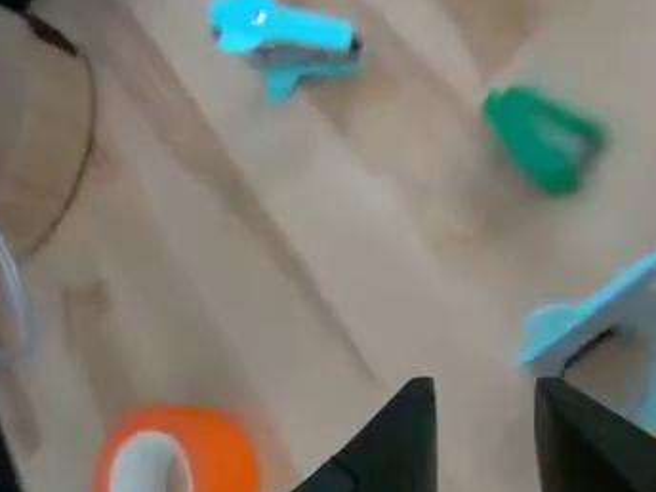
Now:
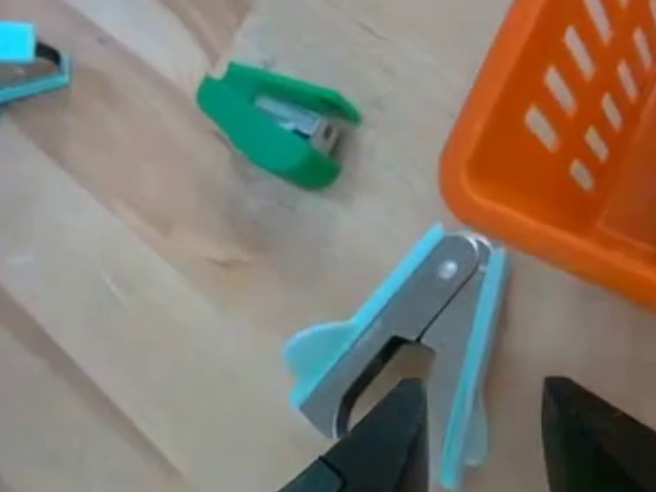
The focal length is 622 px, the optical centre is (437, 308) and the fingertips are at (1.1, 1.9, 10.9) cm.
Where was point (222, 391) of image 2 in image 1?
[442, 337]
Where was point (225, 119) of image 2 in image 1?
[505, 129]
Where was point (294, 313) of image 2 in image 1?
[518, 287]
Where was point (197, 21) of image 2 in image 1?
[475, 38]
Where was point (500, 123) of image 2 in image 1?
out of view
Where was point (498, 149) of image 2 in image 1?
out of view
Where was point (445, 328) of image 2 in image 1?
[653, 327]
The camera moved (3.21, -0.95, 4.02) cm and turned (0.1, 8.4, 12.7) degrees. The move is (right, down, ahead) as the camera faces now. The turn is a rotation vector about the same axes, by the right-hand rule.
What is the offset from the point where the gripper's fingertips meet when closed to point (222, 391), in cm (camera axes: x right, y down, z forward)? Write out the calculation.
Same point in image 1: (442, 337)
Lens distortion: small
Without the rotation = (442, 337) rotated by (-0.1, -8.4, -12.7) degrees = (357, 347)
Shift in x = 357 - 222 = 135 px
Pixels from centre = 357 - 437 = -80 px
Depth = (focal length * move right - pixels from centre * move ahead) / shift = (622 * 3.21 - (-80) * 4.02) / 135 = (1996.62 - (-321.6)) / 135 = 2318.22 / 135 = 17.2 cm
Right of the camera = (x - centre x) * depth / focal length = (222 - 437) * 17.2 / 622 = -5.9 cm
Down from the camera = (y - centre y) * depth / focal length = (391 - 308) * 17.2 / 622 = 2.3 cm
Offset = (right, down, depth) - fingertips = (-5.9, 2.3, 17.2) - (1.1, 1.9, 10.9) = (-7.0, 0.4, 6.3) cm
Between the fingers? no
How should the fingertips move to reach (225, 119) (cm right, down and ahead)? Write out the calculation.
Same point in image 1: (505, 129)
Lens distortion: small
Without the rotation = (505, 129) rotated by (-0.1, -8.4, -12.7) degrees = (373, 130)
Shift in x = 373 - 225 = 148 px
Pixels from centre = 373 - 437 = -64 px
Depth = (focal length * move right - pixels from centre * move ahead) / shift = (622 * 3.21 - (-64) * 4.02) / 148 = (1996.62 - (-257.28)) / 148 = 2253.9 / 148 = 15.2 cm
Right of the camera = (x - centre x) * depth / focal length = (225 - 437) * 15.2 / 622 = -5.2 cm
Down from the camera = (y - centre y) * depth / focal length = (119 - 308) * 15.2 / 622 = -4.6 cm
Offset = (right, down, depth) - fingertips = (-5.2, -4.6, 15.2) - (1.1, 1.9, 10.9) = (-6.3, -6.5, 4.3) cm
Between the fingers? no
